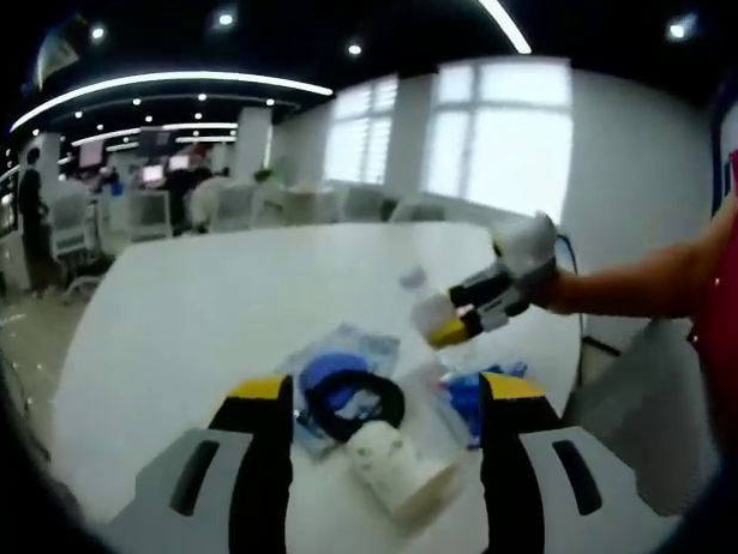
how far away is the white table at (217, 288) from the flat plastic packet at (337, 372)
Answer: ~37.7 cm
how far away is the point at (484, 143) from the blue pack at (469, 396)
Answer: ~270.7 cm
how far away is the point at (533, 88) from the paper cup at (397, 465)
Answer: ~296.5 cm
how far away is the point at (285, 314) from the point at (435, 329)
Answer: ~28.3 cm
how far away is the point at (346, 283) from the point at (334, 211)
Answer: ~253.5 cm
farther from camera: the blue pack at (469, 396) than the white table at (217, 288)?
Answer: no
